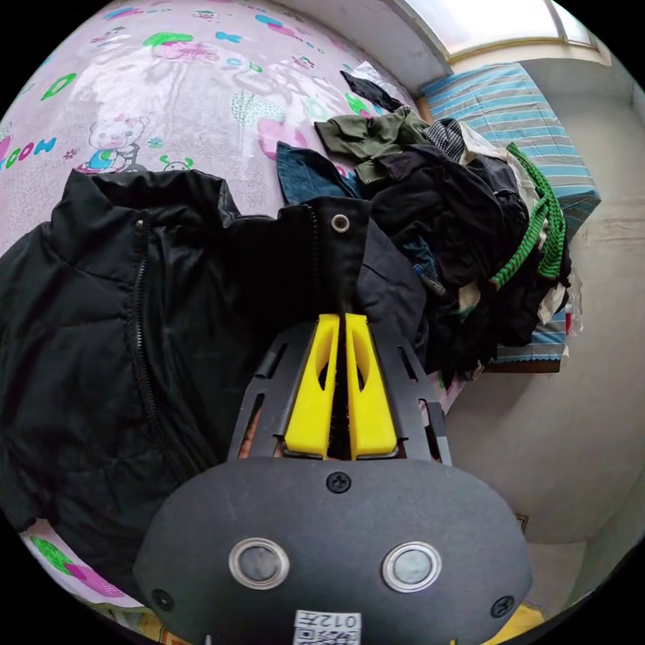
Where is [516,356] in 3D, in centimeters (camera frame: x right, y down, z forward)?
(138.6, 25.1, 116.0)

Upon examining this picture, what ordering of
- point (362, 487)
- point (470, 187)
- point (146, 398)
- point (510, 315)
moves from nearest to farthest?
point (362, 487), point (146, 398), point (470, 187), point (510, 315)

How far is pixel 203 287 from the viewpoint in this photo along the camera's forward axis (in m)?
0.276

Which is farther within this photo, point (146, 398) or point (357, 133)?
point (357, 133)

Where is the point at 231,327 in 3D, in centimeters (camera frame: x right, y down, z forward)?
(-13.2, 0.8, 30.0)

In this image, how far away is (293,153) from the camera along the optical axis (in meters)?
0.387

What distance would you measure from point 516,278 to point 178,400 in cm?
90.2

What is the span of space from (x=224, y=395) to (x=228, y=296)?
143 millimetres

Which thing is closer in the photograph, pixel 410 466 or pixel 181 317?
pixel 410 466

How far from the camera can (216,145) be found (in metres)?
0.296

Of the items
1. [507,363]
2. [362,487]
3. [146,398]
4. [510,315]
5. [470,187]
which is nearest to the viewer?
[362,487]

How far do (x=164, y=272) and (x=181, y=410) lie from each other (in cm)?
18.4

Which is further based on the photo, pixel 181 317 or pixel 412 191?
pixel 412 191

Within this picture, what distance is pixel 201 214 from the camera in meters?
0.253

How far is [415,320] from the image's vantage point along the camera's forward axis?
0.469 meters

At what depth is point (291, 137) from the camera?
1.328 ft

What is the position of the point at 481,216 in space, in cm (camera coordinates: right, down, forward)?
(40.0, -26.7, 41.5)

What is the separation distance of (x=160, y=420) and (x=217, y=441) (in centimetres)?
8.9

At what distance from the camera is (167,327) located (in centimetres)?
24.1

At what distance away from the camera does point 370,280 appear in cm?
40.0

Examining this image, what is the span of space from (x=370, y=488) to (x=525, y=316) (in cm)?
92.4

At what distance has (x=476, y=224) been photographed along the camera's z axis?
427 millimetres

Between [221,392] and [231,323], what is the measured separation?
0.329 ft
